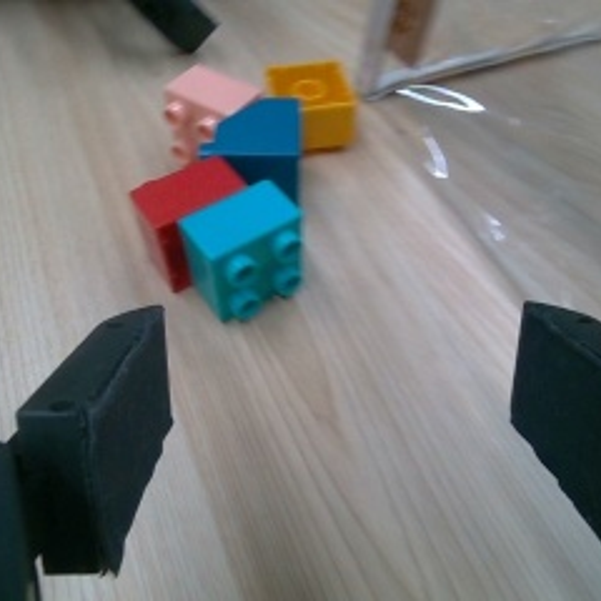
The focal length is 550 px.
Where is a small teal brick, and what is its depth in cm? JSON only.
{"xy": [241, 234], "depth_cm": 15.6}
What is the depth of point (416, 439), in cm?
15.2
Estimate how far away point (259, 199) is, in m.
0.164
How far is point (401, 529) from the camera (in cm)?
13.8
